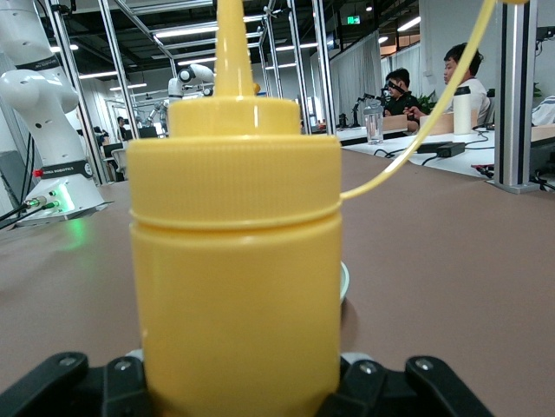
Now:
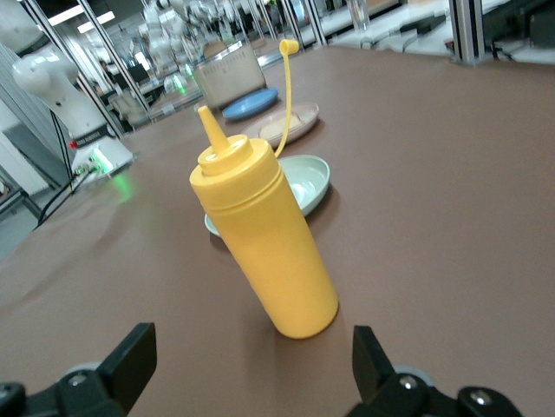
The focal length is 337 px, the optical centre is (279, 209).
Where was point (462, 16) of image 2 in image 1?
[510, 137]
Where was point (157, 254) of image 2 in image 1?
[51, 340]
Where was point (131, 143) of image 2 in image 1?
[111, 191]
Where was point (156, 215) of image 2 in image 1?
[87, 279]
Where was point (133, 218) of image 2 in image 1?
[57, 274]
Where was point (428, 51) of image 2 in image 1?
[455, 170]
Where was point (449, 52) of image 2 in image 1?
[482, 175]
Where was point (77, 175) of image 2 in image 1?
[28, 206]
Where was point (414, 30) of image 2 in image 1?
[434, 153]
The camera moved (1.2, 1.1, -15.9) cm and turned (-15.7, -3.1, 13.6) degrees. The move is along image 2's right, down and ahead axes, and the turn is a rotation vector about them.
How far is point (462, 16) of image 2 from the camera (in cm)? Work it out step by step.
Same point in image 1: (510, 137)
Lens distortion: small
With the camera's turn undone = (510, 137) rotated by (15.7, 3.1, -13.6) degrees = (532, -41)
Parallax in x = 532 - 462 = 70 px
Pixels from centre = 532 - 279 = 253 px
Depth = (focal length * move right - pixels from centre * move ahead) / parallax = (337 * 1.2 - 253 * (-15.9)) / 70 = (404.4 - (-4022.7)) / 70 = 4427.1 / 70 = 63.2 cm
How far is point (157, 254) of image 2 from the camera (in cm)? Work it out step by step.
Same point in image 1: (51, 340)
Lens distortion: small
With the camera's turn undone = (51, 340) rotated by (15.7, 3.1, -13.6) degrees = (116, 282)
Parallax in x = 116 - 157 = -41 px
Pixels from centre = 116 - 279 = -163 px
Depth = (focal length * move right - pixels from centre * move ahead) / parallax = (337 * 1.2 - (-163) * (-15.9)) / (-41) = (404.4 - 2591.7) / (-41) = -2187.3 / (-41) = 53.3 cm
